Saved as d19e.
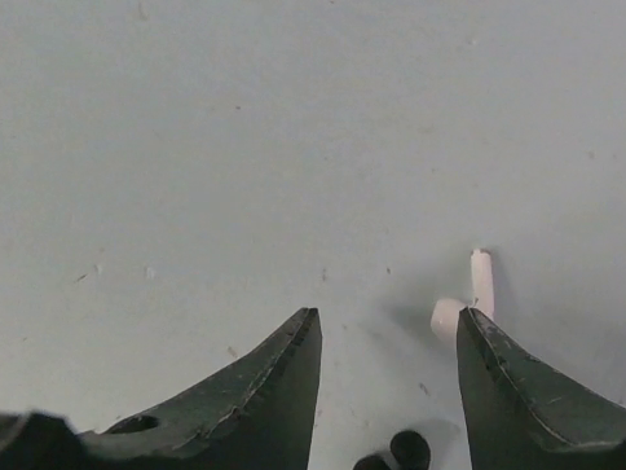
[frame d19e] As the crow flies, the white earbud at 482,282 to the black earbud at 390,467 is 0.07 m.
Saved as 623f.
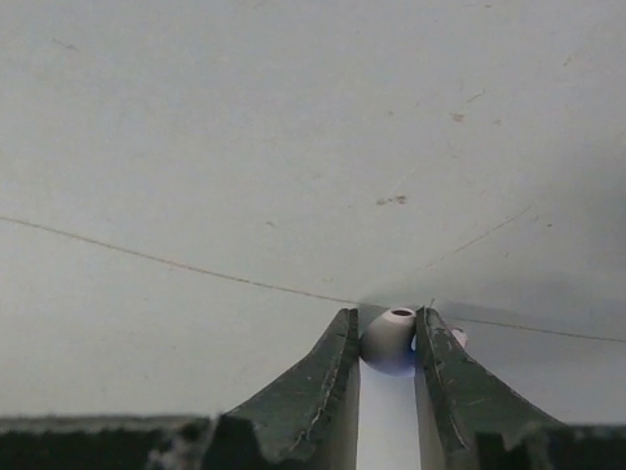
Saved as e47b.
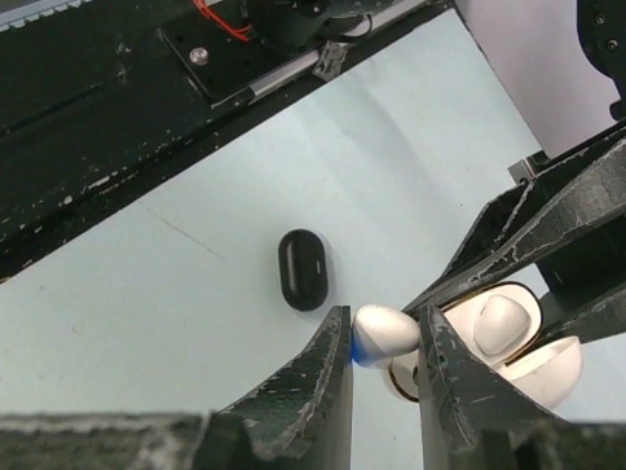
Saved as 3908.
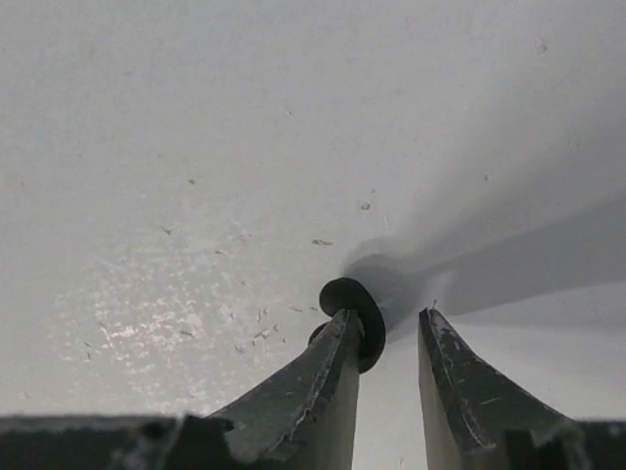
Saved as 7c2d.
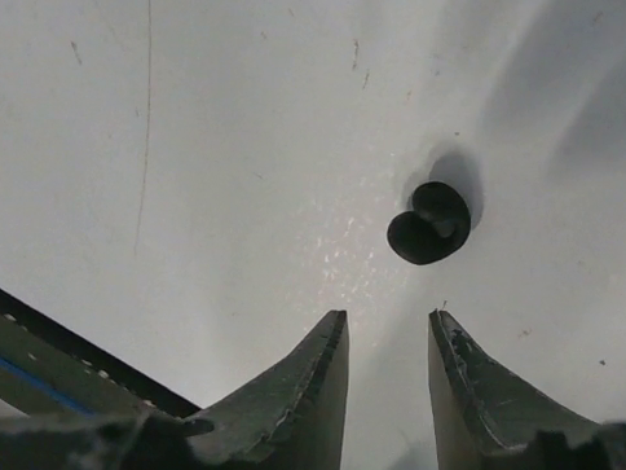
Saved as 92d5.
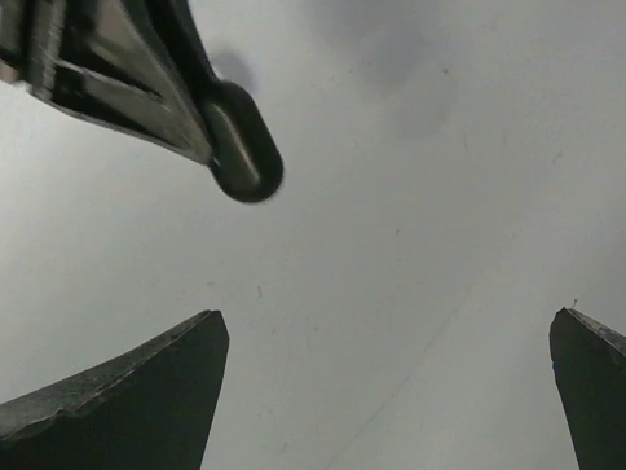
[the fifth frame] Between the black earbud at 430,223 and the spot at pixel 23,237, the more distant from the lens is the spot at pixel 23,237.
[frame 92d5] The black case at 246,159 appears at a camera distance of 0.29 m.
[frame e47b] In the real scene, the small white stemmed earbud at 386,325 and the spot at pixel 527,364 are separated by 0.05 m, point to point.
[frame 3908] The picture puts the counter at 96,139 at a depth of 0.18 m.
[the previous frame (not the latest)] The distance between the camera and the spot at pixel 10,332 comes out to 0.37 m.
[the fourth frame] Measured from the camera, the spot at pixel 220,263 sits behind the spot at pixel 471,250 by 0.03 m.
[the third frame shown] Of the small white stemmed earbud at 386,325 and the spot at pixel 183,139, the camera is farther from the spot at pixel 183,139.
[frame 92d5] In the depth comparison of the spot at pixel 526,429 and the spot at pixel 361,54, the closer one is the spot at pixel 526,429.
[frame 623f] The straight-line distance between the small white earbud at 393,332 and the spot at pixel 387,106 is 0.06 m.
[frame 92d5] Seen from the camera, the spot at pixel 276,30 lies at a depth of 0.45 m.
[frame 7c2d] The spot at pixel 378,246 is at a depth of 0.19 m.
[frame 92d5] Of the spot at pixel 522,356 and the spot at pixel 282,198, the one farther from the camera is the spot at pixel 282,198.
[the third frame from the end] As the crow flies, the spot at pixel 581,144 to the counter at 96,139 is 0.14 m.
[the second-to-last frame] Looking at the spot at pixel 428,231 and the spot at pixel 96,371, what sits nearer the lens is the spot at pixel 428,231.
